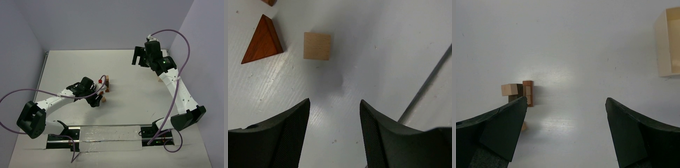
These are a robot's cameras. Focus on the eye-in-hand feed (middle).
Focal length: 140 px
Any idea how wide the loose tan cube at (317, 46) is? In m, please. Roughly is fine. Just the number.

0.03

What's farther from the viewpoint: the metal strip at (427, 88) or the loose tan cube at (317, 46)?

metal strip

